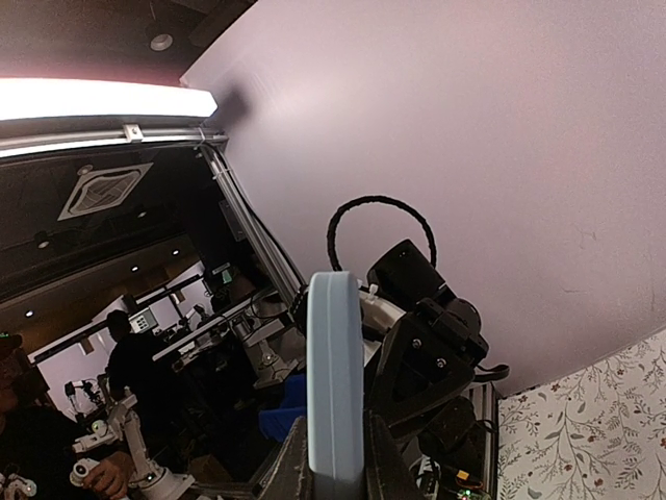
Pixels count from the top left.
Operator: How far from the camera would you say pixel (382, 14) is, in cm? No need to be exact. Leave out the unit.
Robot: 55
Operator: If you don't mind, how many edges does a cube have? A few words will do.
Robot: Twelve edges
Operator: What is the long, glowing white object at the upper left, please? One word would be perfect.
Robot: Light
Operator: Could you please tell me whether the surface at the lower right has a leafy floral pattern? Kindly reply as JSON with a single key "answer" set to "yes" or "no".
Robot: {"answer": "yes"}
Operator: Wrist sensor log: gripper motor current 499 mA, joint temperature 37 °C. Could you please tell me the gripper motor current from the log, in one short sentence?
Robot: The gripper motor current is 499 mA.
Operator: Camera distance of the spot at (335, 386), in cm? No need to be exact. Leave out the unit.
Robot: 7
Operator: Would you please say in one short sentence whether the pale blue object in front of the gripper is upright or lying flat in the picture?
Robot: The pale blue object is upright.
